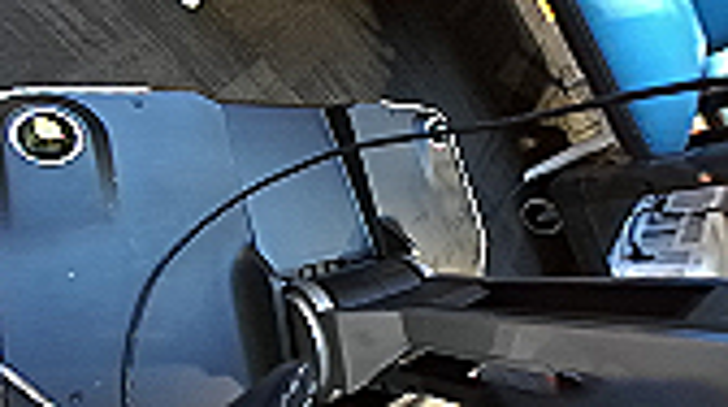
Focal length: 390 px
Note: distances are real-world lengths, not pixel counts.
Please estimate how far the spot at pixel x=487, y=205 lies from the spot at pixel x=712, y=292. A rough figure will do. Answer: 107 cm
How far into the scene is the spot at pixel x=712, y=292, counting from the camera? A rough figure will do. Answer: 22 cm
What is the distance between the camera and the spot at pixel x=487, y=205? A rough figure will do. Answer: 126 cm
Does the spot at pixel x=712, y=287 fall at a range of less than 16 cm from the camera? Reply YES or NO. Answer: NO
